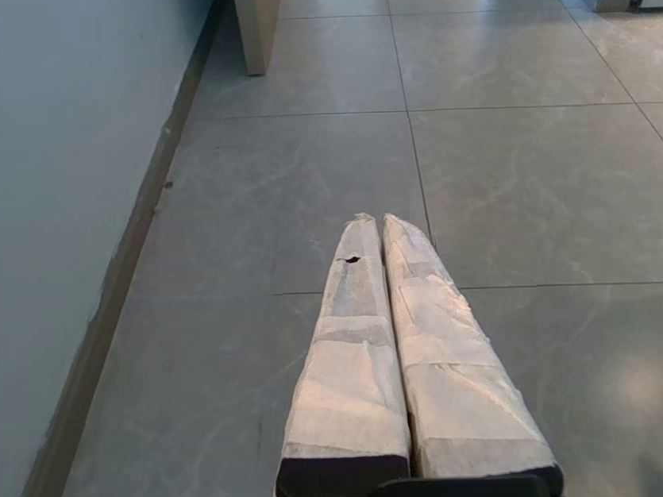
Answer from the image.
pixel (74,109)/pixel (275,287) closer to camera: pixel (74,109)
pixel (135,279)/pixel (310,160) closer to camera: pixel (135,279)
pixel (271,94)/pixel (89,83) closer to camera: pixel (89,83)
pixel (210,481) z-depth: 74.6 cm
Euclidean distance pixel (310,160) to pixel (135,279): 49.5 cm
